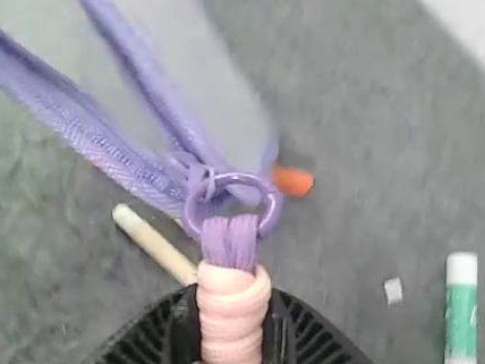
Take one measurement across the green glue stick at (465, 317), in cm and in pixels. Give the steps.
Physical size: about 1.9 cm
Edge pixels: (446, 317), (476, 317)
Size in the image = 476 - 446 = 30 px
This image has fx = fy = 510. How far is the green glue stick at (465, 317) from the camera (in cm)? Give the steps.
Depth = focal length * physical size / size in the image = 510 * 1.9 / 30 = 32.3 cm
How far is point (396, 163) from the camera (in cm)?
38.0
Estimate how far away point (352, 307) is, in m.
0.342
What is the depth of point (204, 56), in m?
0.365
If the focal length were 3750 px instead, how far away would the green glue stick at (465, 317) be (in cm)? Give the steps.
Depth = focal length * physical size / size in the image = 3750 * 1.9 / 30 = 237.5 cm
